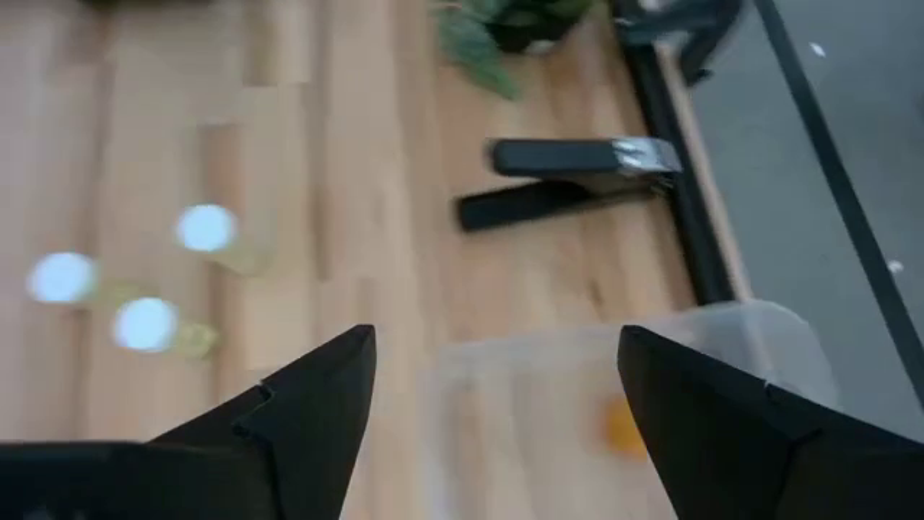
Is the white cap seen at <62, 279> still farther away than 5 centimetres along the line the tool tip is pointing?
Yes
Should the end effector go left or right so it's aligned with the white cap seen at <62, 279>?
left
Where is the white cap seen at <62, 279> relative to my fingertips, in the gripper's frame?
Left 21.3 centimetres, down 3.4 centimetres, forward 12.0 centimetres
